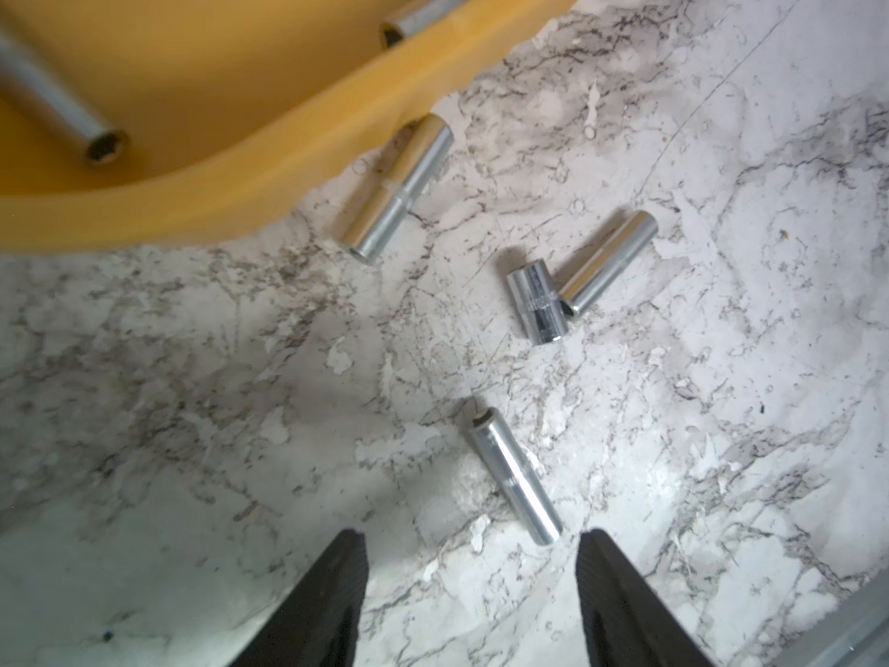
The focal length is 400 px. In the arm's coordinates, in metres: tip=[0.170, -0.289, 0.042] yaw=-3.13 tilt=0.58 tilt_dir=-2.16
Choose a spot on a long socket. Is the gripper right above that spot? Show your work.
Long socket: pixel (514, 482)
Going straight down, the gripper lands at: (427, 493)
Offset right in the image ≈ 0.026 m
Offset up in the image ≈ 0.003 m
Image right, in the arm's axes = (cos(yaw), sin(yaw)) = (cos(-3.13), sin(-3.13)) = (-1.000, -0.012)
Image up, in the arm's axes = (-sin(yaw), cos(yaw)) = (0.012, -1.000)
Move = offset right × image right + offset up × image up = 0.026 × (-1.000, -0.012) + 0.003 × (0.012, -1.000) = (-0.026, -0.003) m
Goal = tip + move = (0.170, -0.289) + (-0.026, -0.003) = (0.144, -0.292) m
Distance to move = √((-0.026)² + (-0.003)²) = 0.026 m
Lined up (within 0.02 m)? 0.026 ≥ 0.02, so no
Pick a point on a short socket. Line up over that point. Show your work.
Short socket: pixel (536, 305)
Going straight down, the gripper lands at: (427, 493)
Offset right in the image ≈ 0.035 m
Offset up in the image ≈ 0.056 m
Image right, in the arm's axes = (cos(yaw), sin(yaw)) = (cos(-3.13), sin(-3.13)) = (-1.000, -0.012)
Image up, in the arm's axes = (-sin(yaw), cos(yaw)) = (0.012, -1.000)
Move = offset right × image right + offset up × image up = 0.035 × (-1.000, -0.012) + 0.056 × (0.012, -1.000) = (-0.034, -0.056) m
Goal = tip + move = (0.170, -0.289) + (-0.034, -0.056) = (0.136, -0.345) m
Distance to move = √((-0.034)² + (-0.056)²) = 0.066 m
Lined up before moving (within 0.02 m)? 0.066 ≥ 0.02, so no
